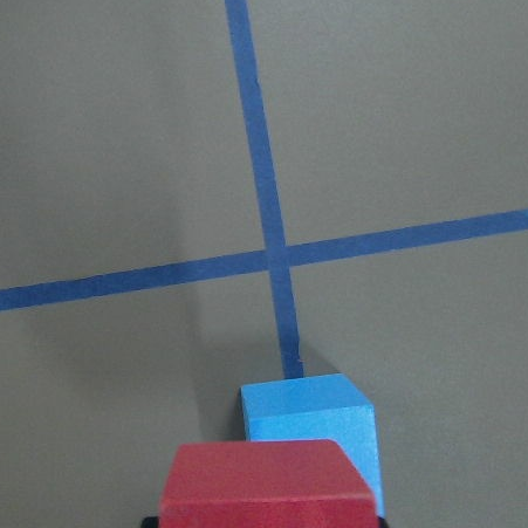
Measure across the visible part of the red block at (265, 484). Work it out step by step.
Actual span ≈ 5.0 cm
Edges: (166, 484), (365, 484)
Span in the image = 365 - 166 = 199 px
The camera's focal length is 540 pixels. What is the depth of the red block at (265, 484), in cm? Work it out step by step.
Distance = focal length · actual span / span in the image = 540 · 5.0 / 199 = 13.6 cm
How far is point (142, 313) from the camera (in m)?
0.258
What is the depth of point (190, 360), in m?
0.260
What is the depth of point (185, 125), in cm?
25.6
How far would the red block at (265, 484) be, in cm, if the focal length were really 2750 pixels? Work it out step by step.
Distance = focal length · actual span / span in the image = 2750 · 5.0 / 199 = 69.1 cm
